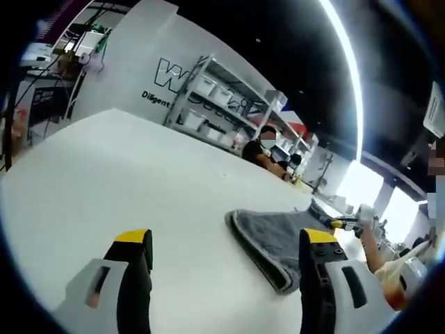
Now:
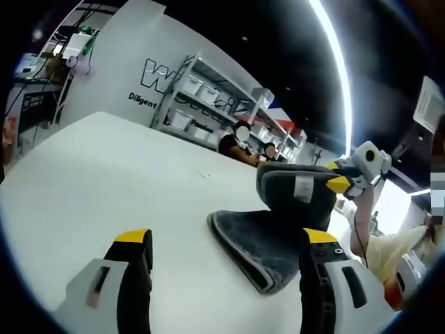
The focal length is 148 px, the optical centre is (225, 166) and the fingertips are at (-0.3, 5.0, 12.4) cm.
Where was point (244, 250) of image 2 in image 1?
[263, 249]
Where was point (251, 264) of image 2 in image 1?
[271, 263]
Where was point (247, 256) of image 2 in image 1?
[267, 255]
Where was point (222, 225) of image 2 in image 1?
[241, 223]
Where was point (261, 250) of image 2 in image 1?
[279, 250]
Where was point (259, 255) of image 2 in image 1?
[277, 255]
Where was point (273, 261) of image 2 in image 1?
[289, 260]
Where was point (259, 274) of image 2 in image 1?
[278, 273]
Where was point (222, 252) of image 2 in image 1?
[241, 250]
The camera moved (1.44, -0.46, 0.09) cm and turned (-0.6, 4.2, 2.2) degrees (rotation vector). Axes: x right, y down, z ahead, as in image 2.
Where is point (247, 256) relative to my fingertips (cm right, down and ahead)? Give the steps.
In image 1: (267, 255)
Lens distortion: too large to triangulate
Depth by eye ≈ 15.8 cm
Right of the camera ≈ 2.8 cm
Down from the camera ≈ 11.1 cm
Offset = (right, down, depth) - fingertips = (2.8, 11.1, 15.8) - (-0.3, 5.0, 12.4) = (3.1, 6.1, 3.4) cm
Between the fingers? no
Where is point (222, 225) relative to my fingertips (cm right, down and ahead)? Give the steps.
In image 1: (241, 223)
Lens distortion: small
Without the rotation = (241, 223) rotated by (0.6, -4.2, -2.2) degrees = (232, 220)
Shift in x = 232 - 222 = 10 px
Pixels from centre = 232 - 225 = 7 px
Depth = (focal length · move right - pixels from centre · move ahead) / shift = (148 · 1.44 - 7 · 0.09) / 10 = (213.12 - 0.63) / 10 = 212.49 / 10 = 21.2 cm
Right of the camera ≈ -0.4 cm
Down from the camera ≈ 8.8 cm
Offset = (right, down, depth) - fingertips = (-0.4, 8.8, 21.2) - (-0.3, 5.0, 12.4) = (-0.1, 3.8, 8.8) cm
Between the fingers? no
